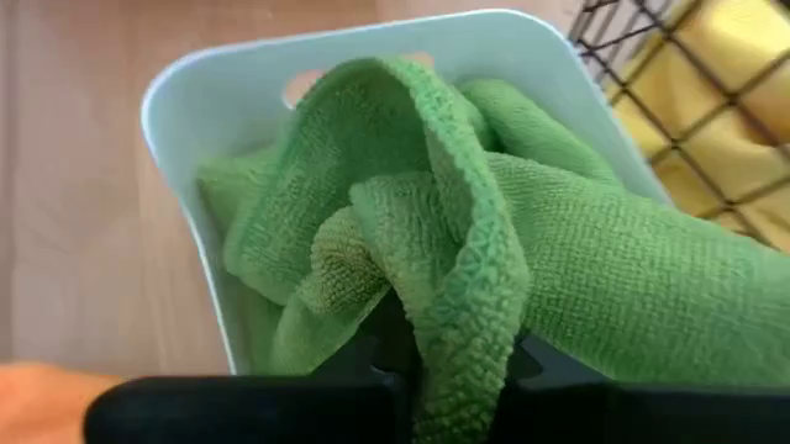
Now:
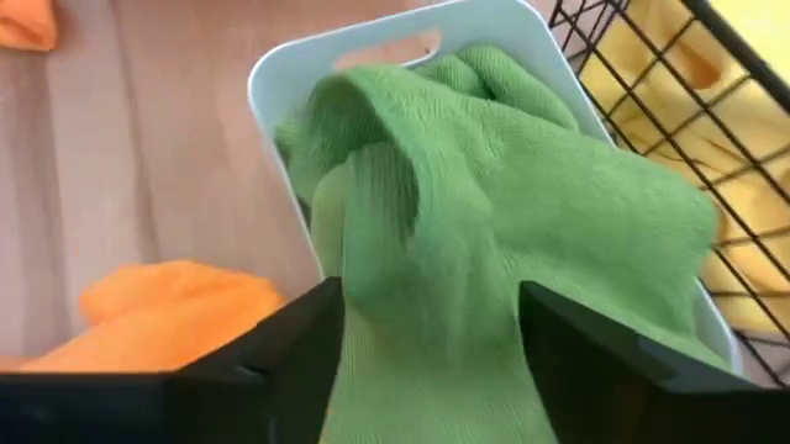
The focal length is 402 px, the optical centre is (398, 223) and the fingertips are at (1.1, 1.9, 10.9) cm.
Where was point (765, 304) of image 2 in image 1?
out of view
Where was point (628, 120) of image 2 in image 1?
[672, 179]
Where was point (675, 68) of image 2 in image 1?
[757, 116]
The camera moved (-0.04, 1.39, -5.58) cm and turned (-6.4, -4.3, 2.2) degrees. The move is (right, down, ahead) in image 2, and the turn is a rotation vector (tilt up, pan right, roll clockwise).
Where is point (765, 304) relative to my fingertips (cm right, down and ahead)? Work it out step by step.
In image 1: out of view, so can't triangulate
Depth ≈ 19.8 cm
Right of the camera ≈ 18.4 cm
Down from the camera ≈ 4.0 cm
From the fingertips = (right, down, depth) - fingertips = (18.4, 4.0, 19.8) - (1.1, 1.9, 10.9) = (17.3, 2.1, 8.9) cm
Would the fingertips close on that exact spot? no
